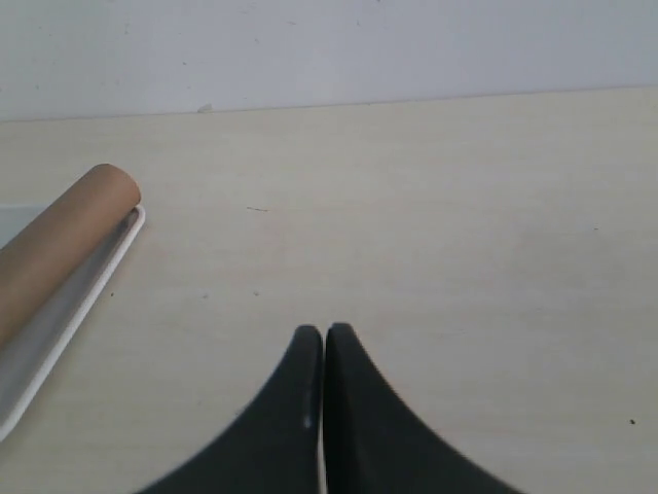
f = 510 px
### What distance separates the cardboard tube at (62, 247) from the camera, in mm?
Around 392 mm.

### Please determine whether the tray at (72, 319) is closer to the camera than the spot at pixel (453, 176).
Yes.

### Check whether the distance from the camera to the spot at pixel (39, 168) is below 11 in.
No.

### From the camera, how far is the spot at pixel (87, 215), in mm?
Around 420 mm.

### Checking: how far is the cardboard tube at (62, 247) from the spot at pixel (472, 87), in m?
Around 0.49 m.

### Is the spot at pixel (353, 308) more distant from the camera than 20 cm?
Yes.

